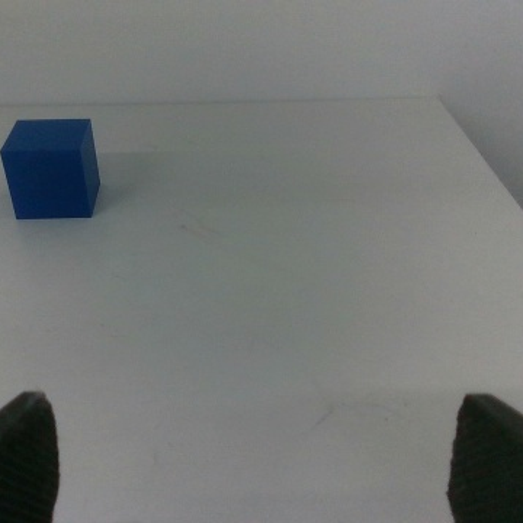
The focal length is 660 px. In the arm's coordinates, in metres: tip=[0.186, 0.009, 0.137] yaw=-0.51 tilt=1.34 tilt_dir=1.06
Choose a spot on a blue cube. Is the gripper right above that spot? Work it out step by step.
Blue cube: pixel (50, 166)
Spot straight below the gripper: below the picture
Gap right in the picture ≈ -0.121 m
Gap up in the picture ≈ 0.313 m
Picture right, in the arm's axes = (cos(yaw), sin(yaw)) = (cos(-0.51), sin(-0.51)) = (0.873, -0.488)
Picture up, in the arm's axes = (-sin(yaw), cos(yaw)) = (0.488, 0.873)
Move = gap right × picture right + gap up × picture up = -0.121 × (0.873, -0.488) + 0.313 × (0.488, 0.873) = (0.047, 0.332) m
Target = tip + move = (0.186, 0.009) + (0.047, 0.332) = (0.233, 0.341) m
Length of the move = √(0.047² + 0.332²) = 0.335 m
Lined up (within 0.02 m)? 0.335 ≥ 0.02, so no
